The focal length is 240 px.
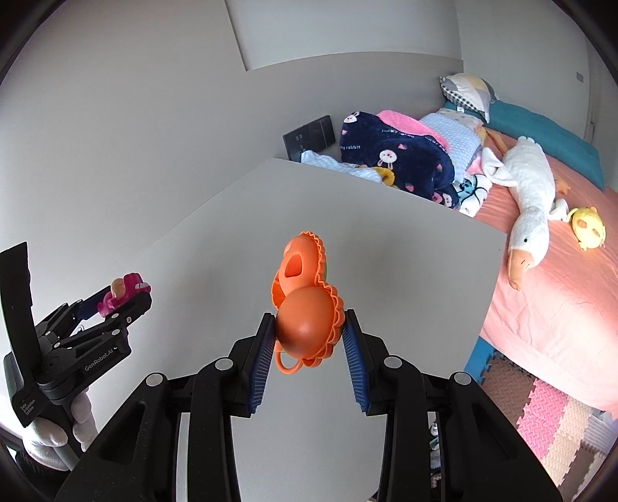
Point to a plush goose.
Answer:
(529, 201)

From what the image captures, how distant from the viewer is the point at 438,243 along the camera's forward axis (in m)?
0.260

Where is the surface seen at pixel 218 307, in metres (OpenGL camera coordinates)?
(-0.107, -0.057, -0.265)

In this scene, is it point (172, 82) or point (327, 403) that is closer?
point (327, 403)

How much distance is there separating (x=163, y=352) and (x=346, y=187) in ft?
1.180

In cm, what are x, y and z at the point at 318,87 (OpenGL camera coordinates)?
(2.4, 44.8, -49.7)

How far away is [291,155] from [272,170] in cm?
10.6

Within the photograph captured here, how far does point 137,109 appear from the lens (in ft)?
0.828

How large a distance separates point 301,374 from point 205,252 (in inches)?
9.19

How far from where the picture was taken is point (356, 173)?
0.448 meters

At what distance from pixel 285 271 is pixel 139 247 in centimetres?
39.0

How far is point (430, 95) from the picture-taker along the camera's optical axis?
40.00 inches

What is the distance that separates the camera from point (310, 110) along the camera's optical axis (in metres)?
0.521

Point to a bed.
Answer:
(541, 309)

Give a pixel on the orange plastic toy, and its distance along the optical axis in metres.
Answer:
[305,305], 0.111 metres

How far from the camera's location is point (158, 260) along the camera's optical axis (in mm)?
352

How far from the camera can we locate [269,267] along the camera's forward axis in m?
0.291

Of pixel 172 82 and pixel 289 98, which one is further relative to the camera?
pixel 289 98

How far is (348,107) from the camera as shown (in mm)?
610

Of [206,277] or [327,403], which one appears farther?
[206,277]
